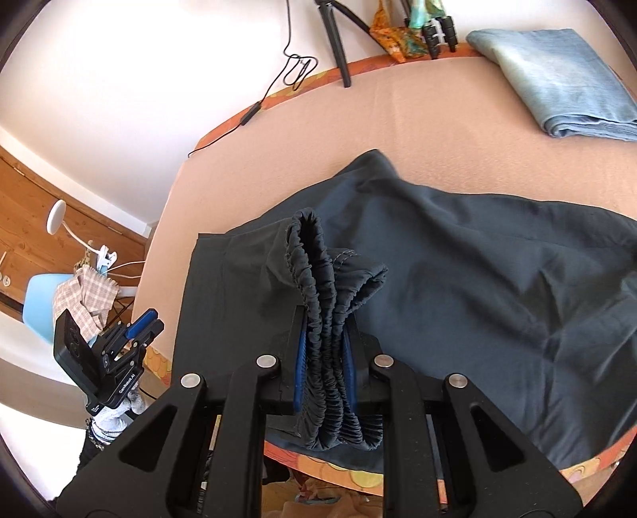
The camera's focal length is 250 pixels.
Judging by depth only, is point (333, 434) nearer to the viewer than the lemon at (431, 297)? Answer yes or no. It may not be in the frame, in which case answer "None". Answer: None
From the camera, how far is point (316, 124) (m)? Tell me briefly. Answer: Its depth is about 0.345 m.
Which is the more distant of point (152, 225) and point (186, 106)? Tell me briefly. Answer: Point (152, 225) lies farther out.
